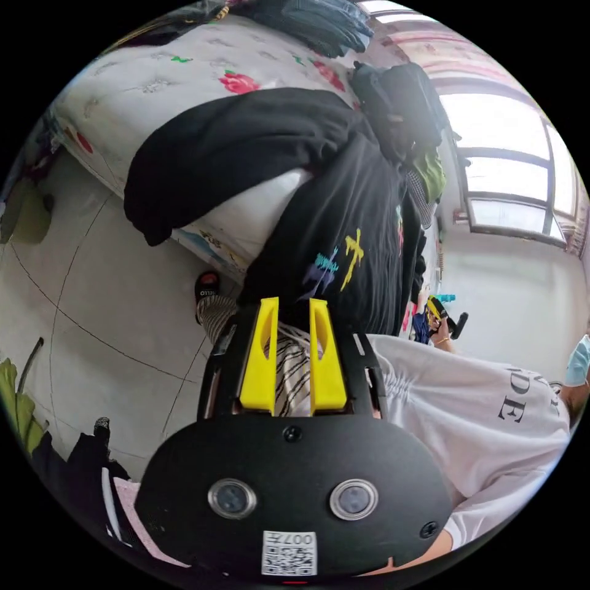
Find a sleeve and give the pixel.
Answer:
(203, 153)

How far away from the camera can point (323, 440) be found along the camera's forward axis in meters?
0.044

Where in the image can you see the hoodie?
[363,203]
